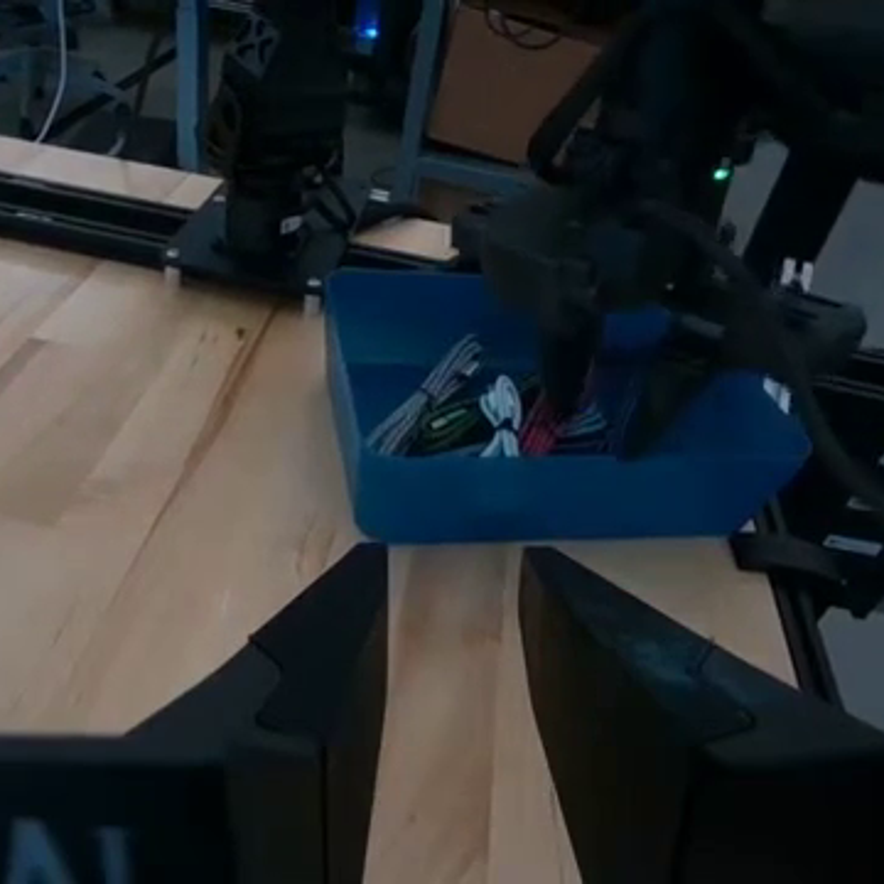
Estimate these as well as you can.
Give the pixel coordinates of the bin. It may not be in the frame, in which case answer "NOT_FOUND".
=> (580,480)
